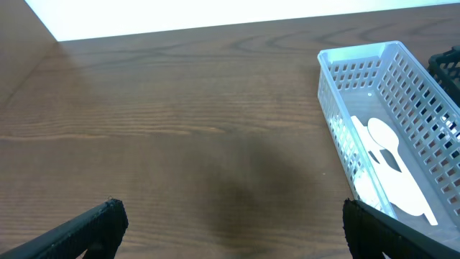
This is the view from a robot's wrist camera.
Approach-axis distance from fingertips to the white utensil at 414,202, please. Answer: Around 15.5 centimeters to go.
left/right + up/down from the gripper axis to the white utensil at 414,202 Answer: It's 23.5 centimeters right and 14.3 centimeters down in the gripper's frame.
